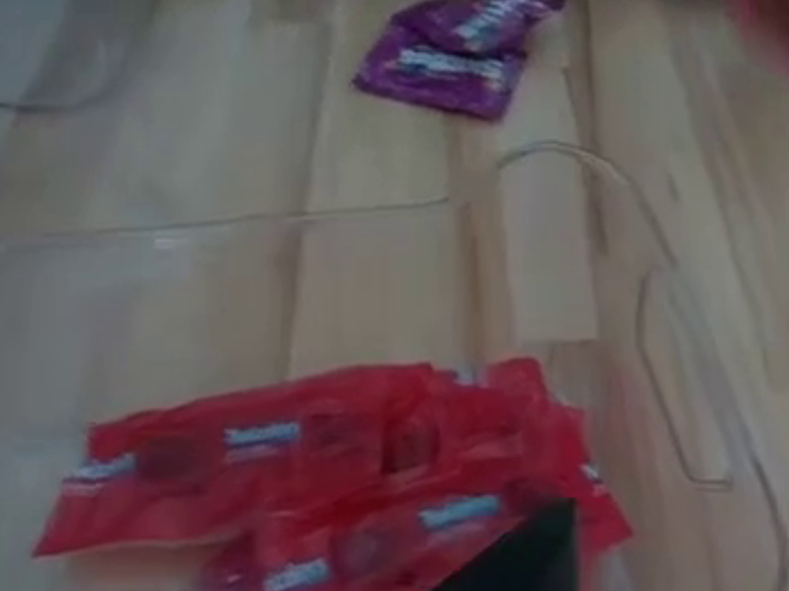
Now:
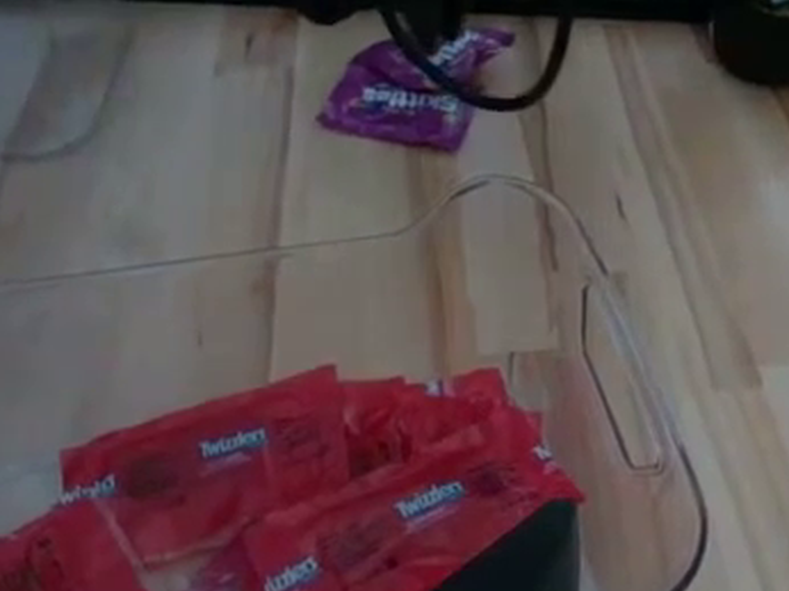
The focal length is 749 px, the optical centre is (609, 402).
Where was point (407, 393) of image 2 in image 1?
[434, 381]
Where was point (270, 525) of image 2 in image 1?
[285, 525]
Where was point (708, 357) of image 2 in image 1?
[765, 355]
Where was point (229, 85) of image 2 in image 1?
[261, 41]
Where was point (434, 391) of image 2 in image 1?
[466, 381]
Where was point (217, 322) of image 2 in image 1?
[237, 295]
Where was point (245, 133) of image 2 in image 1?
[275, 93]
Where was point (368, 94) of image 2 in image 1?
[406, 56]
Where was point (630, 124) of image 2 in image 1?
[686, 99]
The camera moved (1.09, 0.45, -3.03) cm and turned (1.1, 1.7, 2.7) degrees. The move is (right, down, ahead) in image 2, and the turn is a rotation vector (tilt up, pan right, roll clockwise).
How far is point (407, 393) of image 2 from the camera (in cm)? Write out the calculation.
Match in image 1: (434, 381)
Lens distortion: small
Corrected for the turn = (434, 381) rotated by (-1.1, -1.7, -2.7) degrees = (410, 404)
Parallax in y = 404 − 393 = 11 px
Pixels from centre = 404 − 402 = 2 px
Depth = (focal length × move down − pixels from centre × move ahead) ÷ parallax = (749 × 0.45 − 2 × (-3.03)) ÷ 11 = (337.05 − (-6.06)) ÷ 11 = 343.11 ÷ 11 = 31.2 cm
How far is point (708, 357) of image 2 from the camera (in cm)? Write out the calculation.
Match in image 1: (765, 355)
Lens distortion: small
Corrected for the turn = (765, 355) rotated by (-1.1, -1.7, -2.7) degrees = (740, 363)
Parallax in x = 740 − 708 = 32 px
Pixels from centre = 740 − 609 = 131 px
Depth = (focal length × move right − pixels from centre × move ahead) ÷ parallax = (749 × 1.09 − 131 × (-3.03)) ÷ 32 = (816.41 − (-396.93)) ÷ 32 = 1213.34 ÷ 32 = 37.9 cm
